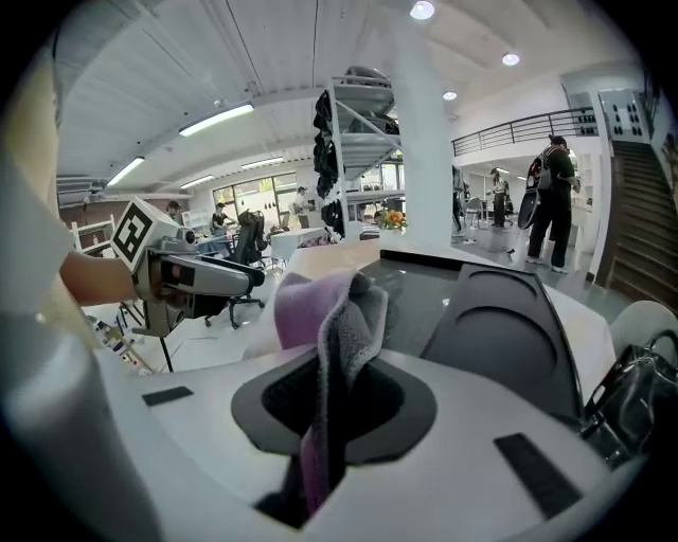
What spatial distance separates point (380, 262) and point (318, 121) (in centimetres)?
141.8

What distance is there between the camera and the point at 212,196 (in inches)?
160.79

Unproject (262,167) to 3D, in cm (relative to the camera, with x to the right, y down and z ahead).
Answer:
(-234.3, -298.4, 417.2)

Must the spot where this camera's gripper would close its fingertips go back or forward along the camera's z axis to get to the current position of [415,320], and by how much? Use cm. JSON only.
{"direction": "forward", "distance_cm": 2.3}

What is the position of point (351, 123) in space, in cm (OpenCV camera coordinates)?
(9.8, -117.2, 106.2)

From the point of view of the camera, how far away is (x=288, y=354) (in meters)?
0.085

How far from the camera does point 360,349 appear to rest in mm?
82

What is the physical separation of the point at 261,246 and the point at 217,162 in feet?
9.918

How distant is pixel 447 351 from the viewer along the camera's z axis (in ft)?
0.266

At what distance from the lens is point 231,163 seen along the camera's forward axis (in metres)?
3.501

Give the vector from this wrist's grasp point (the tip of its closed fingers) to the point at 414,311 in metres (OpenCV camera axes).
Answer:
(0.079, -0.009, 0.035)

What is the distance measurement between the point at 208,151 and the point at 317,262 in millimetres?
4625

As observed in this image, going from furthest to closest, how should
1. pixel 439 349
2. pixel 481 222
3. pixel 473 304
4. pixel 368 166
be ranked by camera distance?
pixel 481 222
pixel 368 166
pixel 473 304
pixel 439 349

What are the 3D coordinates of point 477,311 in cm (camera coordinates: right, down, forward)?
(11.6, 3.9, 10.8)

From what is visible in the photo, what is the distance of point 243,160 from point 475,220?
6333mm

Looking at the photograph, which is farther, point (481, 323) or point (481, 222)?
point (481, 222)

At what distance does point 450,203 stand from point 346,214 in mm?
700

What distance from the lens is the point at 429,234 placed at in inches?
37.98

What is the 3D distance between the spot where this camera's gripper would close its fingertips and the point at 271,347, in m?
0.139

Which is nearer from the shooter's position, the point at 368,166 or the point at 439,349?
the point at 439,349

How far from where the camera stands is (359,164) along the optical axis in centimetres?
168.8

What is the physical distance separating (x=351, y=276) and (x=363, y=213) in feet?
18.344

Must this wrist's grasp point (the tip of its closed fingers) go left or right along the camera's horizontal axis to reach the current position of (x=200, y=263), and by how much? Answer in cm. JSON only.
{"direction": "left", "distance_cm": 13.7}

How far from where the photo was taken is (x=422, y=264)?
9.68 inches

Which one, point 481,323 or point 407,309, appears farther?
point 407,309

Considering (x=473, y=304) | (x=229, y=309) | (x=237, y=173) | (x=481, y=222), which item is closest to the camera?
(x=473, y=304)

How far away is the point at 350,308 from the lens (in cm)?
10.1
